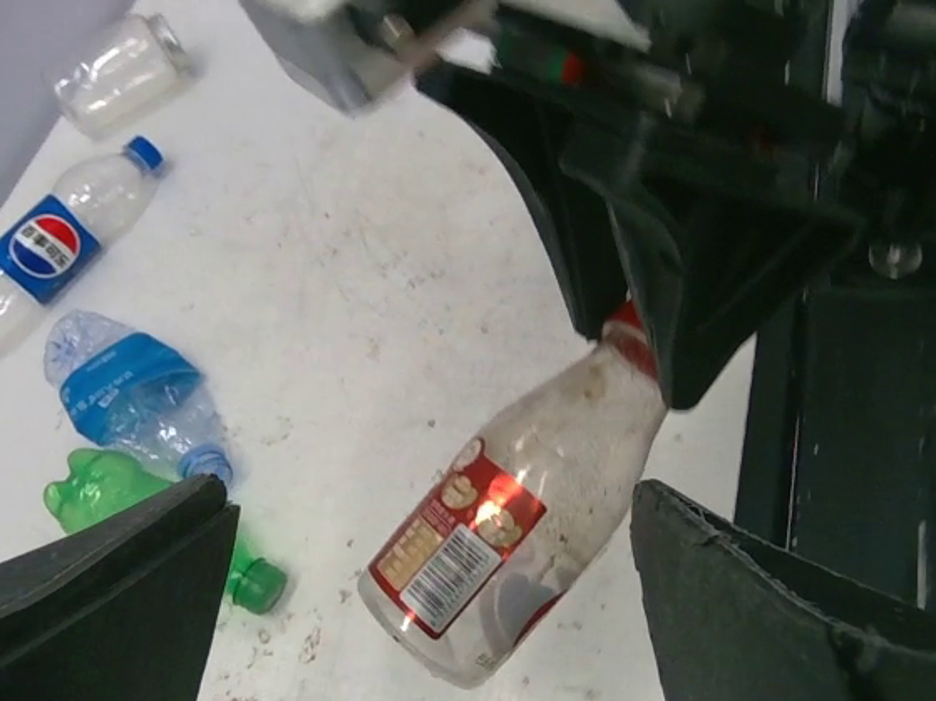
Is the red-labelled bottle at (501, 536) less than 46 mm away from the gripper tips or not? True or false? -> False
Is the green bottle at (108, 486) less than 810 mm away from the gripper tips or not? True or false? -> True
